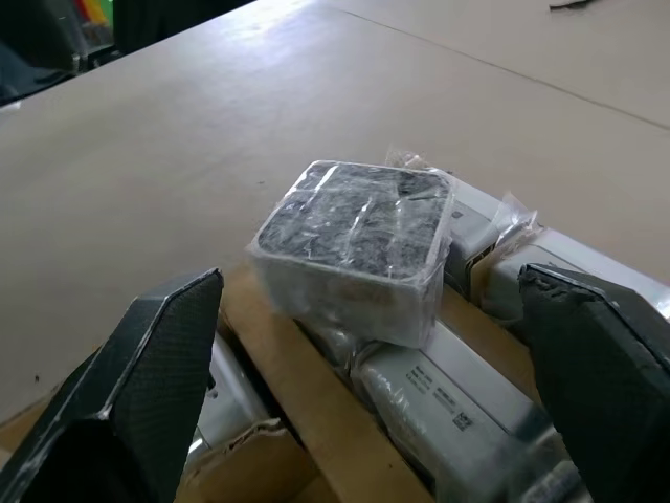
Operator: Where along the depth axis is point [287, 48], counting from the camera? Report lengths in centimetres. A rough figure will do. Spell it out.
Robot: Thirty-seven centimetres
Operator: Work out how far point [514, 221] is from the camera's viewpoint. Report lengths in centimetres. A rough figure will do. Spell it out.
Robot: Thirteen centimetres
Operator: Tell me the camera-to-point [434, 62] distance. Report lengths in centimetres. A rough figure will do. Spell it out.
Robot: Twenty-nine centimetres
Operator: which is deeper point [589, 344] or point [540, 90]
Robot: Point [540, 90]
